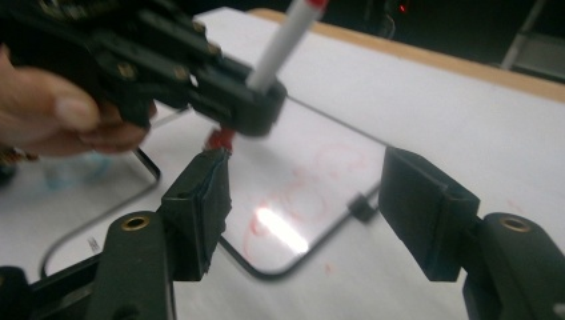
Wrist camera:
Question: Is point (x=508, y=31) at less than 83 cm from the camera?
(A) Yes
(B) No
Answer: (B) No

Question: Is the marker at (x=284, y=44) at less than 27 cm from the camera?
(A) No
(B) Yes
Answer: (B) Yes

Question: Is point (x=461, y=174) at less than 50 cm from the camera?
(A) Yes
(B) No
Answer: (A) Yes

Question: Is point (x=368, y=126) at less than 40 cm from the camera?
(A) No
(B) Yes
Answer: (B) Yes

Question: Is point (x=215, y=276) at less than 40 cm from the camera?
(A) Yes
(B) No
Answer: (A) Yes

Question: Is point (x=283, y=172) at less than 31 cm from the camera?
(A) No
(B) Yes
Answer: (B) Yes

